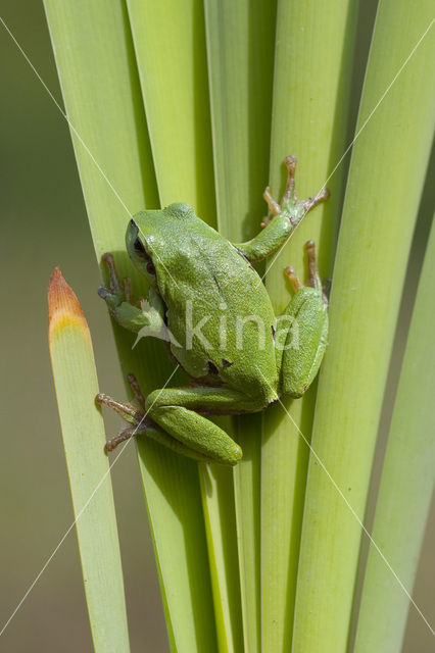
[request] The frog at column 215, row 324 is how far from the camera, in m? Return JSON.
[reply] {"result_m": 0.159}
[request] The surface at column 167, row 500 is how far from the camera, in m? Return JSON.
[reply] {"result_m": 0.141}
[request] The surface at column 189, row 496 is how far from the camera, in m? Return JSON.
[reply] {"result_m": 0.144}
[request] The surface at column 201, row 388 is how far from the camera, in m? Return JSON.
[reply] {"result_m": 0.164}
